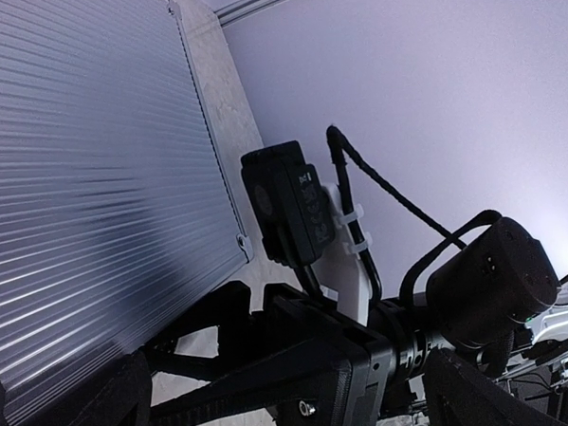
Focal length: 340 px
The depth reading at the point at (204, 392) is 102mm.
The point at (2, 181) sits 69mm from the camera.
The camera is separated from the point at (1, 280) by 61mm.
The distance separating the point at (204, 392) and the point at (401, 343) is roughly 104mm.
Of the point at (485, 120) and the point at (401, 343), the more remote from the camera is the point at (485, 120).
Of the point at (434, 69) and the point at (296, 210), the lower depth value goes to the point at (296, 210).
